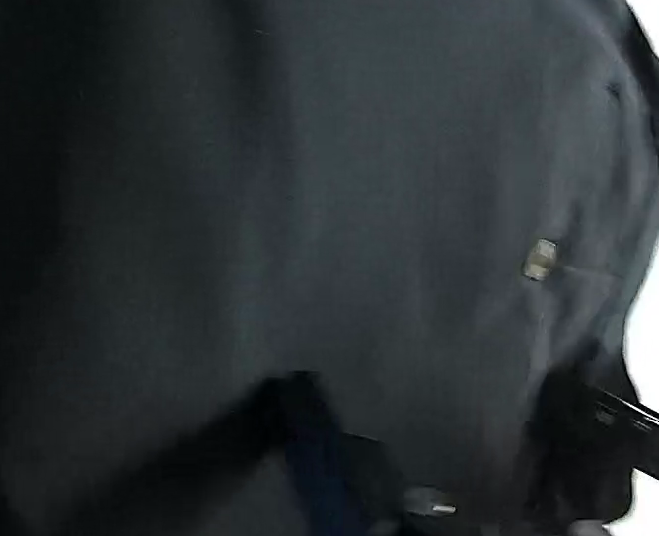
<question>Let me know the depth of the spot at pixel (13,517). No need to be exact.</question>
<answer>0.09 metres.</answer>
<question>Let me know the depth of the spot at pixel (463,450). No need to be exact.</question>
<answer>0.20 metres.</answer>
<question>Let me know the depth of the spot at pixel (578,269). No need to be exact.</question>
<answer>0.26 metres.</answer>
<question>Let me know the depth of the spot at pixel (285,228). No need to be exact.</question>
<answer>0.12 metres.</answer>
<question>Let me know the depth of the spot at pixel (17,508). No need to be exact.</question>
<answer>0.09 metres.</answer>
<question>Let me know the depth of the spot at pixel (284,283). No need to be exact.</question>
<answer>0.12 metres.</answer>
